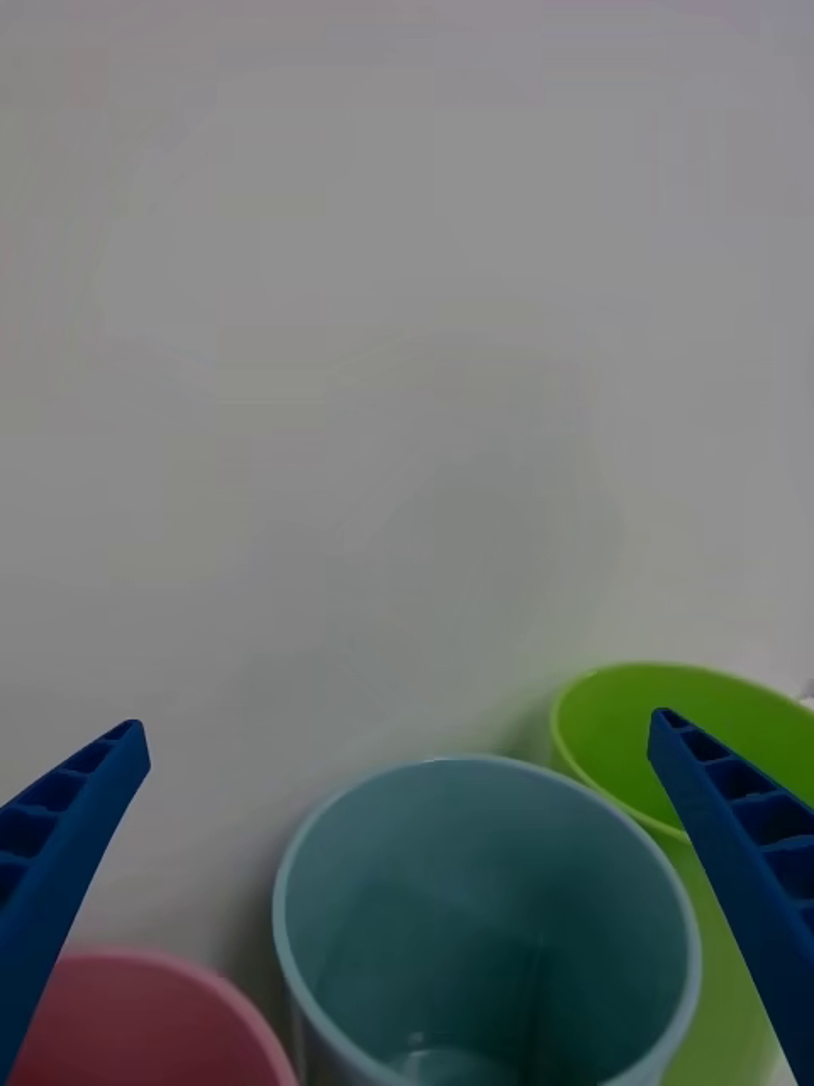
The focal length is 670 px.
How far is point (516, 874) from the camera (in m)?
0.341
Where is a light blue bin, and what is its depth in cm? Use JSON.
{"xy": [490, 925], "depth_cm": 35.1}
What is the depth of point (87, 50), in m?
0.185
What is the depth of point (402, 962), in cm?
35.4
